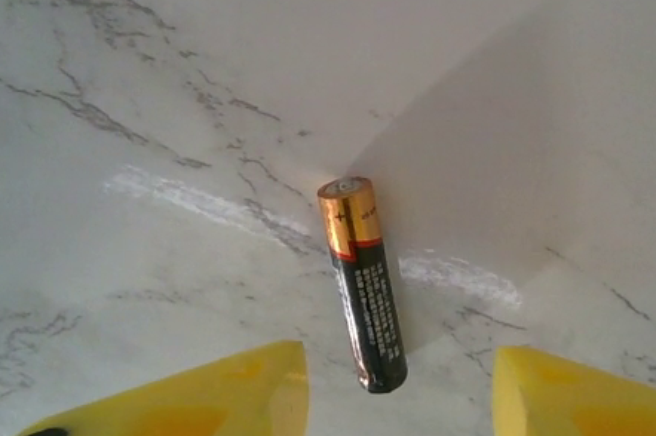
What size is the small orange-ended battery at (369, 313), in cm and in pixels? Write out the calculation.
Actual size ~ 4.4 cm
Edges: (342, 177), (385, 391)
Size in the image = sqrt((385 - 342)**2 + (391 - 177)**2) = 218 px
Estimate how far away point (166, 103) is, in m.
0.11
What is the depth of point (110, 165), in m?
0.12
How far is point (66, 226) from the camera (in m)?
0.12
